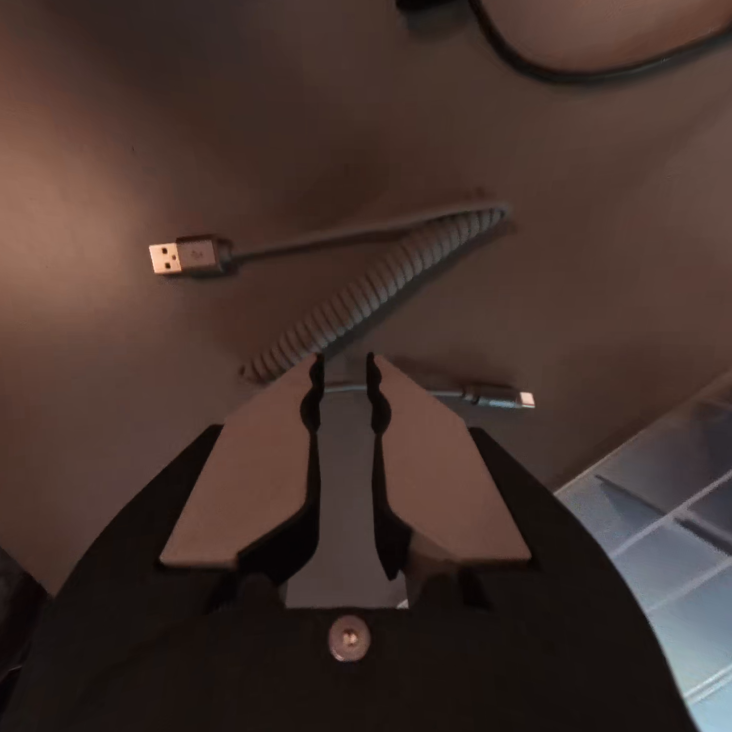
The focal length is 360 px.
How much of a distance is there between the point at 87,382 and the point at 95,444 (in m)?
0.031

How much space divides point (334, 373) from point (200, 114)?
0.121 metres

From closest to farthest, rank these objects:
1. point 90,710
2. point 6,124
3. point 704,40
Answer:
point 90,710 → point 6,124 → point 704,40

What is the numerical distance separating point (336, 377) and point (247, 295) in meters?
0.056

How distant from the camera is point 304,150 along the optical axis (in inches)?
6.25

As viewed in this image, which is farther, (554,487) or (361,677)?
(554,487)

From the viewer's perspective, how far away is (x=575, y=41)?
0.541 feet

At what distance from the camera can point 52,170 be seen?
14.7 centimetres

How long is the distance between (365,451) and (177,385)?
0.097m

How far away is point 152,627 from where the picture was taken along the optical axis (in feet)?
0.163

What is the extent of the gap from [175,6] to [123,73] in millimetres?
32

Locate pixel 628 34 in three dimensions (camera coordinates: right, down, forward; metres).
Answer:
(0.109, -0.137, 0.167)

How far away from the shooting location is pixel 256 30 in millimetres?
150

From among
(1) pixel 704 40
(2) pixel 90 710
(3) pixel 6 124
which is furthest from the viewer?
(1) pixel 704 40

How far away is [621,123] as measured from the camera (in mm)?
173

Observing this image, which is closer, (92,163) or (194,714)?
(194,714)

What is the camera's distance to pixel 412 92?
6.32 inches

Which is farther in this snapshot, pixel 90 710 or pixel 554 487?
pixel 554 487

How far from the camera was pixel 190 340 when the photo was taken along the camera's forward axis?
0.538ft

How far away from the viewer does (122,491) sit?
17.0 cm

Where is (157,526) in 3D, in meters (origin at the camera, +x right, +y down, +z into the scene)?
(-0.040, 0.031, 0.065)

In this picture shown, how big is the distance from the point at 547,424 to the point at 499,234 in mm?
99

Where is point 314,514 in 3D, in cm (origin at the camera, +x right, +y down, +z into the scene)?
(-1.1, 3.1, 7.2)
